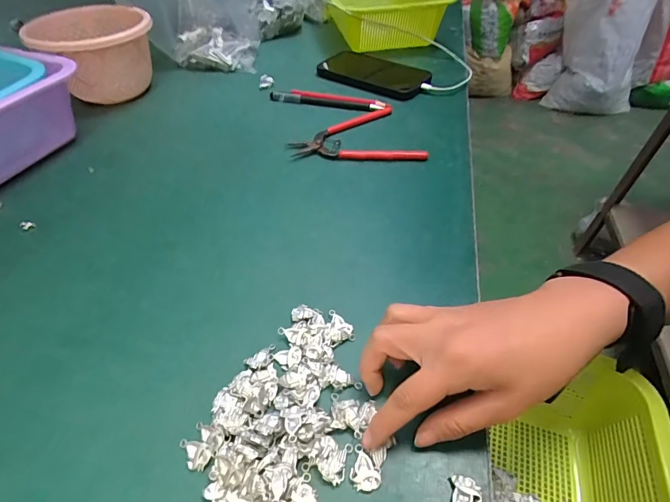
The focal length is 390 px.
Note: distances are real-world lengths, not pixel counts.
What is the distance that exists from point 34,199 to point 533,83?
8.365 feet

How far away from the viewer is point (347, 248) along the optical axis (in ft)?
1.104

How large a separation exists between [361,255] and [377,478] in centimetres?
17.2

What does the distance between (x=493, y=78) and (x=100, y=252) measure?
225.1cm

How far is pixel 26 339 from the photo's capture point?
0.271 metres

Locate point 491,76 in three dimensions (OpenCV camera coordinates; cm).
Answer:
(83.5, -93.6, 205.9)

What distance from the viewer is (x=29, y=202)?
0.381 metres

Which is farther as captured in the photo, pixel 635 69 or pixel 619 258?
pixel 635 69

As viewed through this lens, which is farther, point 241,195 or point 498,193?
point 498,193

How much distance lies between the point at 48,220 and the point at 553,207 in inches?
65.62

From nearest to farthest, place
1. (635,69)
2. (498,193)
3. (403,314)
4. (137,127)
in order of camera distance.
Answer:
(403,314)
(137,127)
(498,193)
(635,69)

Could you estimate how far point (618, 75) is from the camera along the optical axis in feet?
6.131

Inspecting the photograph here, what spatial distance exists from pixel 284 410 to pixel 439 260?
0.177m

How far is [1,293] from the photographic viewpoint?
0.983ft

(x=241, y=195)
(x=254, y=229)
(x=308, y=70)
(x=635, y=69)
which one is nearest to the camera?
(x=254, y=229)

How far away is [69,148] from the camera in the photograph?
0.457m

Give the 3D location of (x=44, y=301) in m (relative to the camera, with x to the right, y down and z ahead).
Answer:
(-0.221, 0.038, 0.294)

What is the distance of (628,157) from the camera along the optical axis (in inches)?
71.18

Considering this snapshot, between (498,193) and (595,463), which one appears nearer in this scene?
(595,463)

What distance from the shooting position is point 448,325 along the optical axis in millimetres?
221

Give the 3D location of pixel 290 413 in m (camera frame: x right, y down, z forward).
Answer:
(-0.026, 0.096, 0.226)

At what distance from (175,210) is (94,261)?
0.083 meters

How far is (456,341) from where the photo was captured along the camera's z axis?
0.209 metres
